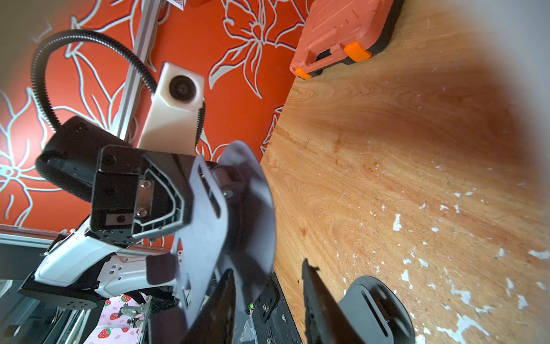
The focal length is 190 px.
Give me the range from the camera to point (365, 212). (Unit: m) around 0.27 m
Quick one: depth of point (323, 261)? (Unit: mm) around 314 mm
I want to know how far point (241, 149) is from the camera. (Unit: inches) around 4 in
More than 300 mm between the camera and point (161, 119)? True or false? false
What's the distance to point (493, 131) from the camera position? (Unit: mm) around 182 mm
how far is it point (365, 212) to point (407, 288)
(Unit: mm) around 92 mm
